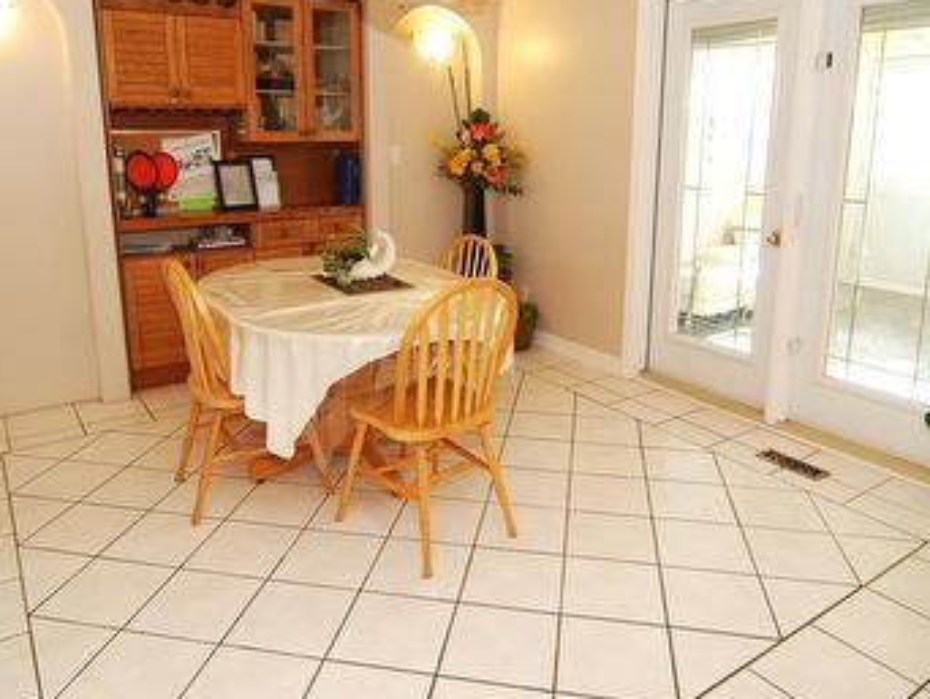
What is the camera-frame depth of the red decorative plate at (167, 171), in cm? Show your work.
Edges: (162, 150), (167, 191)
Real size across the line of sight ≈ 22.0 cm
Size in pixels = √((167 − 162)² + (191 − 150)²) = 41 px
Focal length ≈ 690 px
Depth = focal length × real size ÷ size in pixels = 690 × 22.0 ÷ 41 = 370.2 cm
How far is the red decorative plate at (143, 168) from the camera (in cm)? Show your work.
Edges: (140, 150), (140, 191)
Real size across the line of sight ≈ 21.7 cm
Size in pixels = 191 − 150 = 41 px
Depth = focal length × real size ÷ size in pixels = 690 × 21.7 ÷ 41 = 365.2 cm
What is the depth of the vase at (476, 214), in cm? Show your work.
Edges: (475, 183), (475, 235)
Real size across the line of sight ≈ 32.9 cm
Size in pixels = 235 − 183 = 52 px
Depth = focal length × real size ÷ size in pixels = 690 × 32.9 ÷ 52 = 436.6 cm
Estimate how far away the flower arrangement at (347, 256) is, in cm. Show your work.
Edges: (344, 229), (344, 286)
Real size across the line of sight ≈ 23.6 cm
Size in pixels = 286 − 229 = 57 px
Depth = focal length × real size ÷ size in pixels = 690 × 23.6 ÷ 57 = 285.7 cm
